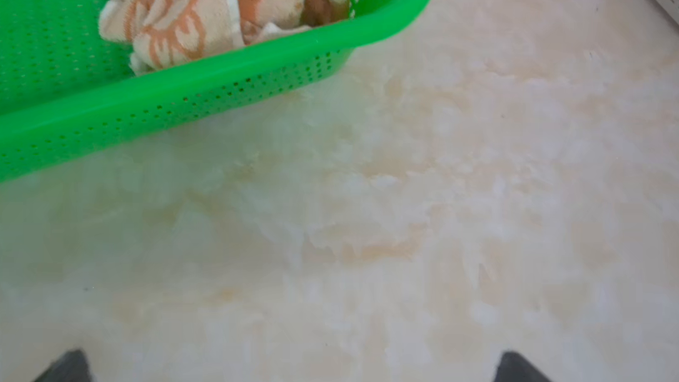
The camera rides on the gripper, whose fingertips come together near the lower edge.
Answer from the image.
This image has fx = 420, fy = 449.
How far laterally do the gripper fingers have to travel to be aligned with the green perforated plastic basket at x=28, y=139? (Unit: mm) 109mm to the left or so.
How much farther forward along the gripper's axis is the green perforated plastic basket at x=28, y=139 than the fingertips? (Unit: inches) Close to 3.9in.
